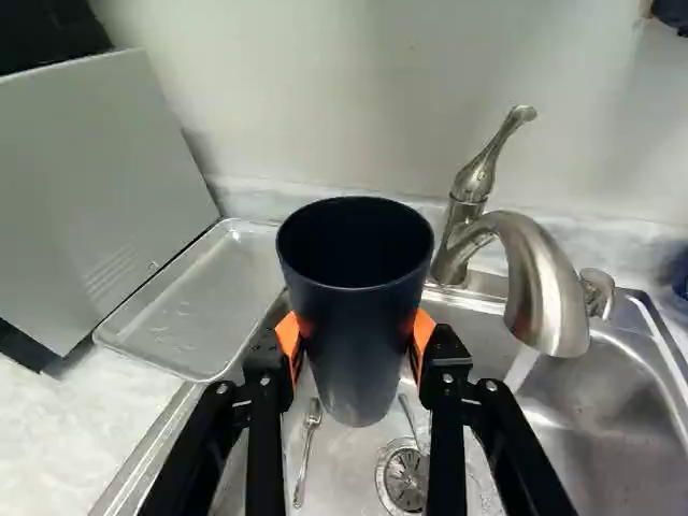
which farther the faucet located at 539,286 vs the fork located at 305,447: The fork.
the spot at pixel 512,428 or the drain located at 403,477 farther away: The drain located at 403,477.
camera-to-tray located at 199,305 distance: 0.423 m.
distance from camera to the spot at pixel 167,153: 0.421 m.
more distant of the spot at pixel 615,187 / the spot at pixel 263,458: The spot at pixel 615,187.
distant one of the spot at pixel 544,296, the spot at pixel 208,305: The spot at pixel 208,305.
distance from the tray located at 199,305 to the faucet located at 539,286: 0.457 m.
